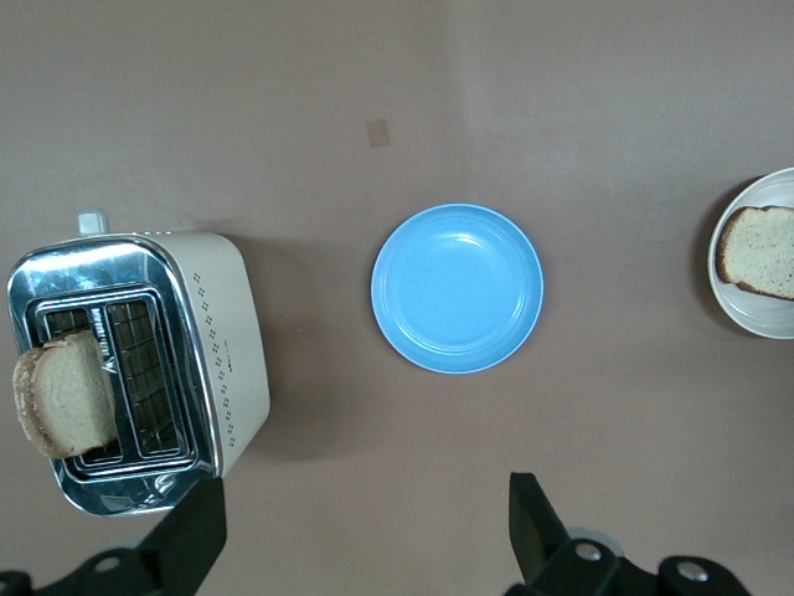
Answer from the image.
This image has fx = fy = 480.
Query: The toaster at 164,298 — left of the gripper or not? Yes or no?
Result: Yes
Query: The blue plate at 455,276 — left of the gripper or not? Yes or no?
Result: No
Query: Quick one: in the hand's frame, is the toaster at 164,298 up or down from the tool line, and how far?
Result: The up/down move of the end effector in its own frame that lines it up with the toaster at 164,298 is 4.5 centimeters up.
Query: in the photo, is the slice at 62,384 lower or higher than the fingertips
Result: In the photo, the slice at 62,384 appears higher than the fingertips.
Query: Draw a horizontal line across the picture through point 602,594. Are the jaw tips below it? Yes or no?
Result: No.
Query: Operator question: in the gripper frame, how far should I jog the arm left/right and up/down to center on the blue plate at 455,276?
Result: Move the gripper 7.5 centimeters right and 5.8 centimeters up.
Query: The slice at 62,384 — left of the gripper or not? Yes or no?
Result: Yes
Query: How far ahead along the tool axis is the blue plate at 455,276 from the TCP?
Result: About 41.2 centimeters.
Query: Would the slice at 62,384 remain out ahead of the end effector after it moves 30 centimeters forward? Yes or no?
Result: No
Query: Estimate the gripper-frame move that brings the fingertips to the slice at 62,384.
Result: Using the gripper's own axes, the move from the fingertips to the slice at 62,384 is 26.6 centimeters left, 2.4 centimeters down and 22.3 centimeters forward.
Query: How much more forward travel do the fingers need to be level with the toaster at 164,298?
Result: 23.9 centimeters in the pointing direction.
